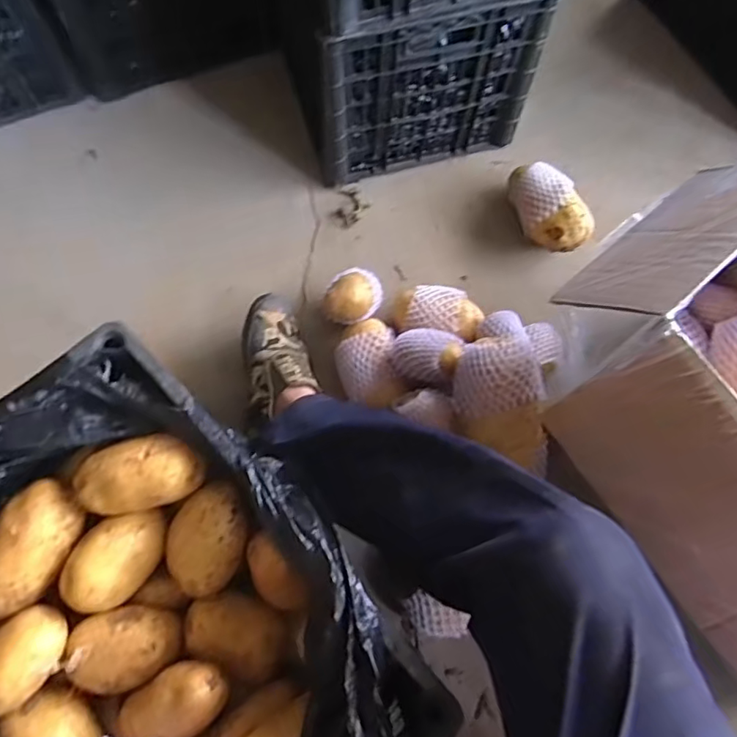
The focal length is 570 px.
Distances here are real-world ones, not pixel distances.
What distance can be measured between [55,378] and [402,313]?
1.478 feet

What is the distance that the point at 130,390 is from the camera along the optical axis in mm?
542

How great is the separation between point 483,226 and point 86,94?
0.71 meters

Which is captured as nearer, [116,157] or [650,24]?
[116,157]

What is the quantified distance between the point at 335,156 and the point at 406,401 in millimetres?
418

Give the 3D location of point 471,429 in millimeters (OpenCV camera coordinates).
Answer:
(122, 73, 672)

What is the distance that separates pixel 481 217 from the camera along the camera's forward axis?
3.005 ft

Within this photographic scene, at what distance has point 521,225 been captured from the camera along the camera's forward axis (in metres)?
0.90

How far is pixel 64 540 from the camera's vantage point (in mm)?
528

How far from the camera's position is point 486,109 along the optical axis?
89.3 centimetres

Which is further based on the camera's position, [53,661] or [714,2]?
[714,2]

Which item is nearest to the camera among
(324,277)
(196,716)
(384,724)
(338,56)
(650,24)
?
(384,724)

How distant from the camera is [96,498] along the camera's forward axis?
52.0cm

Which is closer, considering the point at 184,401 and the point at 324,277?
the point at 184,401

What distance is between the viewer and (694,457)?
1.623ft

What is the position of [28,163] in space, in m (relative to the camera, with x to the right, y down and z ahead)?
(-0.575, -0.347, 0.958)

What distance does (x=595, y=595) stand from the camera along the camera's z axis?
37.8 centimetres

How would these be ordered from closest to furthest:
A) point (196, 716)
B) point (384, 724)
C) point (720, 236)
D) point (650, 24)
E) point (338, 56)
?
1. point (384, 724)
2. point (196, 716)
3. point (720, 236)
4. point (338, 56)
5. point (650, 24)

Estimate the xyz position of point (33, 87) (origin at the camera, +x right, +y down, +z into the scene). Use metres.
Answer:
(-0.553, -0.464, 0.933)

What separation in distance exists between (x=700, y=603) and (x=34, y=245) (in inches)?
41.29

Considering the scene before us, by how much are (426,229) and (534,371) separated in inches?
14.02

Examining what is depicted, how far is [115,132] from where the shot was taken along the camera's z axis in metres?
0.96

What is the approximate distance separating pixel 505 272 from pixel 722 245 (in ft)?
1.20
